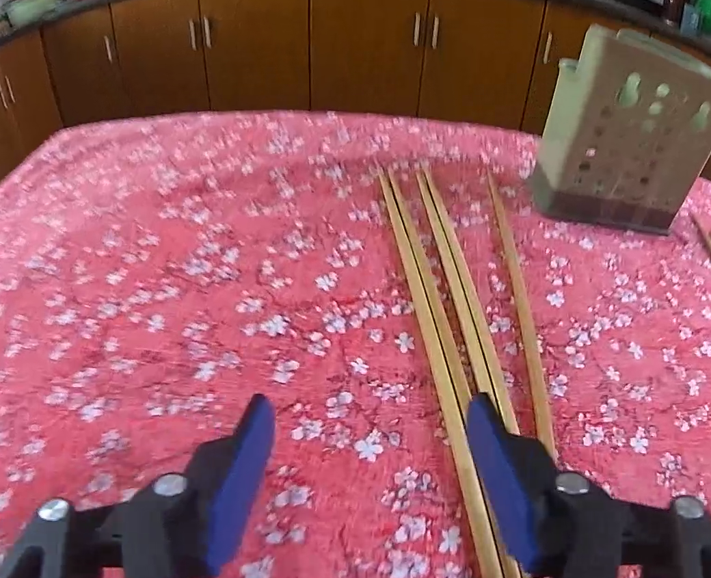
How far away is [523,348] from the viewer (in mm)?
202

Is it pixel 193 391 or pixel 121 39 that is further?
pixel 121 39

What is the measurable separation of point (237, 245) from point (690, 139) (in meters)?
0.325

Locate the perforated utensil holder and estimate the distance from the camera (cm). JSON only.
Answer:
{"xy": [626, 142], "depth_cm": 23.2}

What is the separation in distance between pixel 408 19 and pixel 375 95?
0.304 m

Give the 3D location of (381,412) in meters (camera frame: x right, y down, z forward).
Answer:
(0.011, 0.054, 0.177)

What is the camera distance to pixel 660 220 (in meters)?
0.278

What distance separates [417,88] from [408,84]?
0.035 m

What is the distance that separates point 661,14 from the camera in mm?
1276

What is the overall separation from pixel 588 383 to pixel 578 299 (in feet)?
0.194

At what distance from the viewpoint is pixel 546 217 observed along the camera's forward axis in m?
0.285

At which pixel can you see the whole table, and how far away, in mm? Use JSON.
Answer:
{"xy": [115, 292], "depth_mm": 221}

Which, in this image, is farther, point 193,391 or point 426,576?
point 193,391

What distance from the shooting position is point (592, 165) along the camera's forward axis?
0.826 feet

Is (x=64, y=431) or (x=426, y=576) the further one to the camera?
(x=64, y=431)

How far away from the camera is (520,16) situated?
109.3 cm

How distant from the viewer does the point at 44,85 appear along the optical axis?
1262 millimetres

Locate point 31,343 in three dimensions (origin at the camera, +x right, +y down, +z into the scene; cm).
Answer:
(-19.1, 3.0, 19.1)

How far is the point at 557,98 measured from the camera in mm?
256
